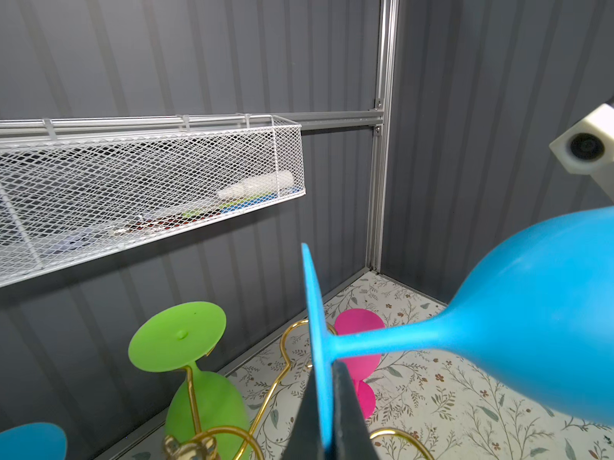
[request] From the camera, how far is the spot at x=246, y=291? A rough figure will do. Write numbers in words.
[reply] Five hundred eighty-four millimetres.
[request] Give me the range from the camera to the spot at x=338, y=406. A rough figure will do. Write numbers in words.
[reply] Seventy-one millimetres.
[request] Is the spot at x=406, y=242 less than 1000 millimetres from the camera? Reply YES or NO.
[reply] YES.
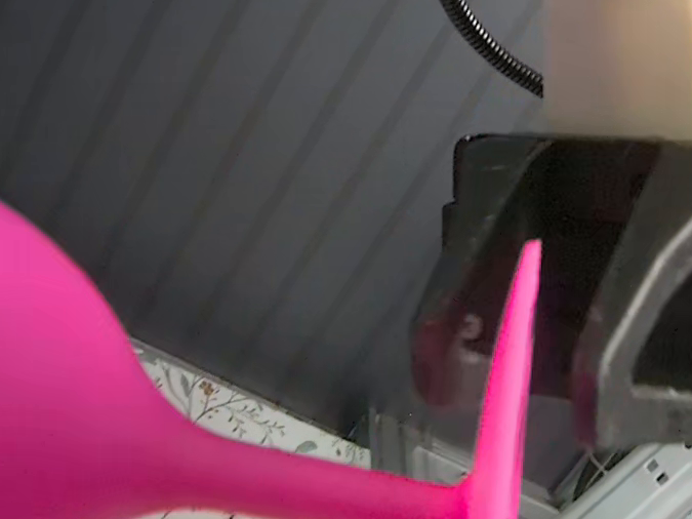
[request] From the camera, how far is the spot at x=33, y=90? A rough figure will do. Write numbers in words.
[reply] Six hundred seventy-one millimetres.
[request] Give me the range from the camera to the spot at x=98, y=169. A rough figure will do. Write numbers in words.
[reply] Seven hundred five millimetres.
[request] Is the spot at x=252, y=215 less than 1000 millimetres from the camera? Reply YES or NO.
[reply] YES.
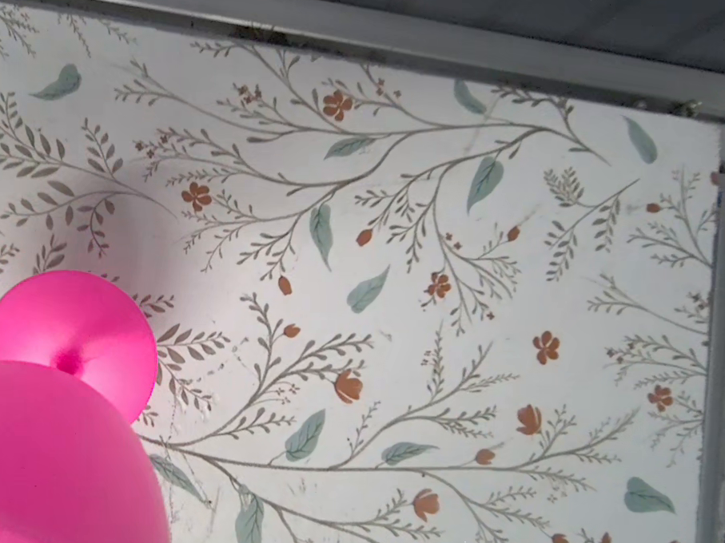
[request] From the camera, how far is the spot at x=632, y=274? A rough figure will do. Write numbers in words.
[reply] Three hundred eighty-two millimetres.
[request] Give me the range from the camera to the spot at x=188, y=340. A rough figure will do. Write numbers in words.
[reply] Two hundred seventy-two millimetres.
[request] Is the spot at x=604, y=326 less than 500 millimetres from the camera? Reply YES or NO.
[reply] YES.
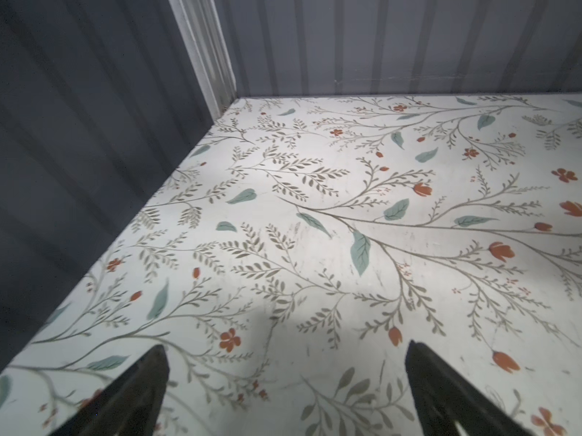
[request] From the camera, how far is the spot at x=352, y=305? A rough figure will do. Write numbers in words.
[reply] One hundred seventy millimetres.
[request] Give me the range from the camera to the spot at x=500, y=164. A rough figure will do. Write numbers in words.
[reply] Two hundred thirty-four millimetres.
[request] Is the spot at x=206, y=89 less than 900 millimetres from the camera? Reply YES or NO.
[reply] YES.
